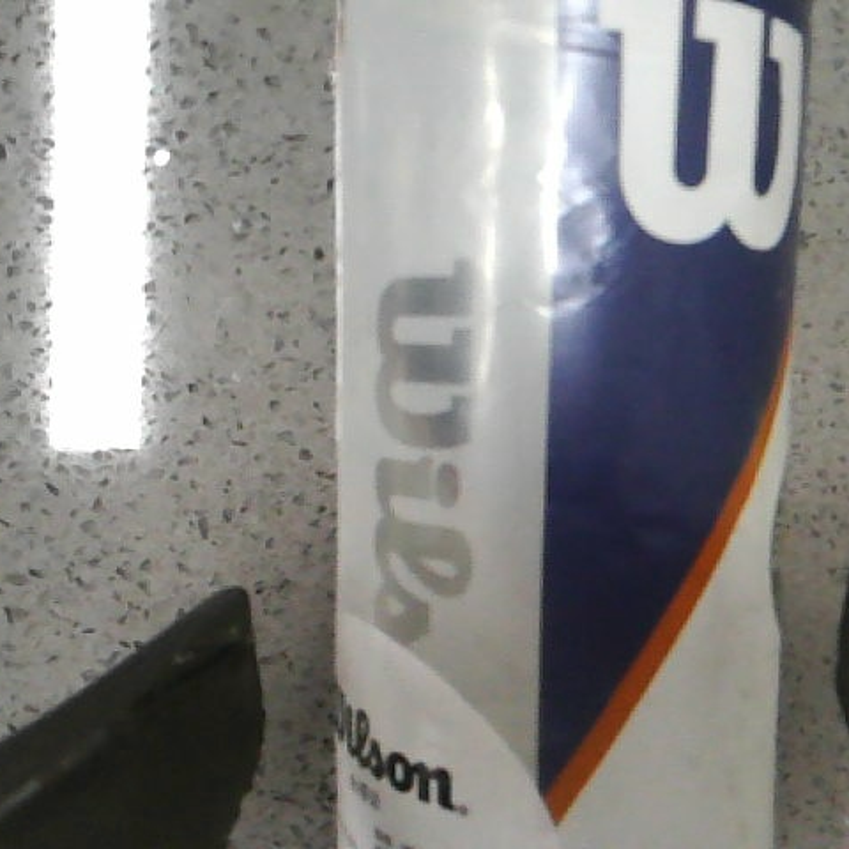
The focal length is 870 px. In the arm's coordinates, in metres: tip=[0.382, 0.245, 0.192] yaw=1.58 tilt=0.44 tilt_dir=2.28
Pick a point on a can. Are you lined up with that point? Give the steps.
Can: at (558, 443)
Where the gripper would land: (556, 643)
Gap right in the image: about -0.002 m
Gap up in the image: about 0.028 m
Image right, in the arm's axes = (cos(yaw), sin(yaw)) = (cos(1.58), sin(1.58)) = (-0.009, 1.000)
Image up, in the arm's axes = (-sin(yaw), cos(yaw)) = (-1.000, -0.009)
Move = gap right * image right + gap up * image up = -0.002 * (-0.009, 1.000) + 0.028 * (-1.000, -0.009) = (-0.028, -0.002) m
New position = tip + move = (0.382, 0.245) + (-0.028, -0.002) = (0.354, 0.243) m
Distance to move = sqrt((-0.028)^2 + (-0.002)^2) = 0.028 m
Lined up (within 0.02 m)? 0.028 >= 0.02, so no
